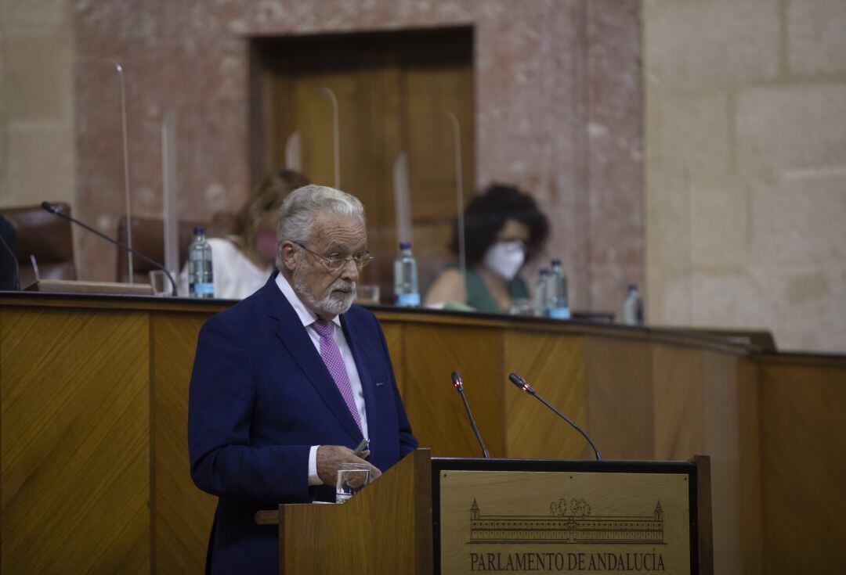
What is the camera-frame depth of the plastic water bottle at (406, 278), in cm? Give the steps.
Edges: (402, 242), (408, 306)
True size parallel to the image plane ≈ 28.3 cm
Size in the image = √((408 − 402)² + (306 − 242)²) = 64 px
Focal length ≈ 2370 px
Depth = focal length × true size ÷ size in the image = 2370 × 28.3 ÷ 64 = 1048.0 cm
